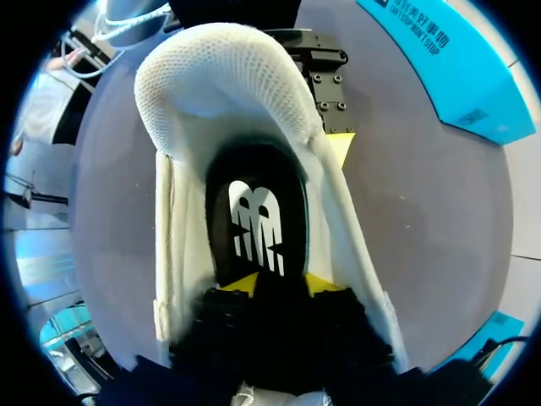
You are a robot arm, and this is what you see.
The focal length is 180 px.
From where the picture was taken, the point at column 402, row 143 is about 0.138 metres away.
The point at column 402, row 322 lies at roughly 0.131 metres from the camera.
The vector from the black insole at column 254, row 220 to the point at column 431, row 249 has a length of 0.178 metres.
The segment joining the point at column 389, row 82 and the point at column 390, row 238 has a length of 0.176 metres.
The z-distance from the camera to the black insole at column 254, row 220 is 0.100 metres.
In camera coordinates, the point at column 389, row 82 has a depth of 0.141 metres.
